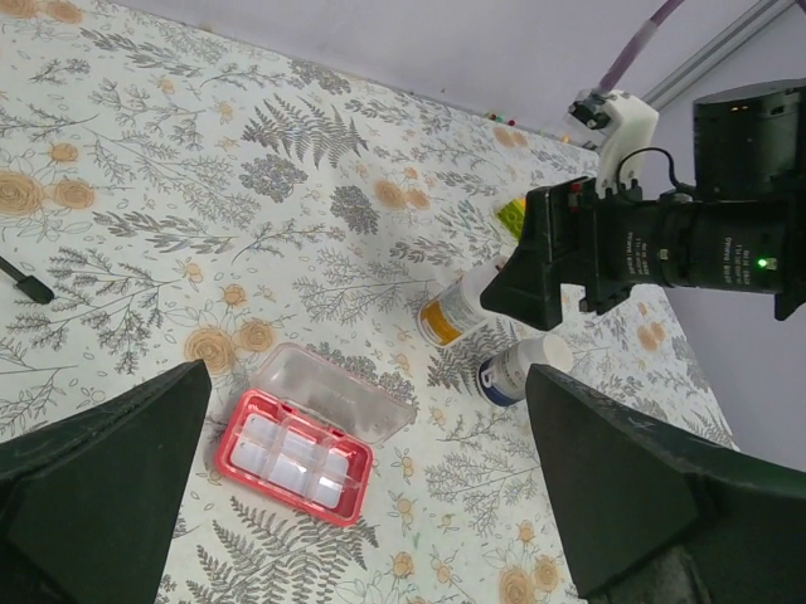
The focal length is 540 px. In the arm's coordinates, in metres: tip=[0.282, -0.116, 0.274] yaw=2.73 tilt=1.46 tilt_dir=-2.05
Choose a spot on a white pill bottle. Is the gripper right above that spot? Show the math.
White pill bottle: pixel (538, 351)
Spot straight below the gripper: (159, 532)
Gap right in the picture ≈ 0.279 m
Gap up in the picture ≈ 0.165 m
Picture right, in the arm's axes = (cos(yaw), sin(yaw)) = (cos(2.73), sin(2.73)) = (-0.916, 0.400)
Picture up, in the arm's axes = (-sin(yaw), cos(yaw)) = (-0.400, -0.916)
Move = gap right · picture right + gap up · picture up = 0.279 · (-0.916, 0.400) + 0.165 · (-0.400, -0.916) = (-0.322, -0.040) m
Target = tip + move = (0.282, -0.116) + (-0.322, -0.040) = (-0.040, -0.156) m
Length of the move = √((-0.322)² + (-0.040)²) = 0.324 m
Lined up (within 0.02 m)? 0.324 ≥ 0.02, so no
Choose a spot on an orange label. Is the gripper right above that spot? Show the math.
Orange label: pixel (431, 315)
Spot straight below the gripper: (159, 532)
Gap right in the picture ≈ 0.204 m
Gap up in the picture ≈ 0.211 m
Picture right, in the arm's axes = (cos(yaw), sin(yaw)) = (cos(2.73), sin(2.73)) = (-0.916, 0.400)
Picture up, in the arm's axes = (-sin(yaw), cos(yaw)) = (-0.400, -0.916)
Move = gap right · picture right + gap up · picture up = 0.204 · (-0.916, 0.400) + 0.211 · (-0.400, -0.916) = (-0.271, -0.112) m
Target = tip + move = (0.282, -0.116) + (-0.271, -0.112) = (0.011, -0.228) m
Length of the move = √((-0.271)² + (-0.112)²) = 0.293 m
Lined up (within 0.02 m)? 0.293 ≥ 0.02, so no
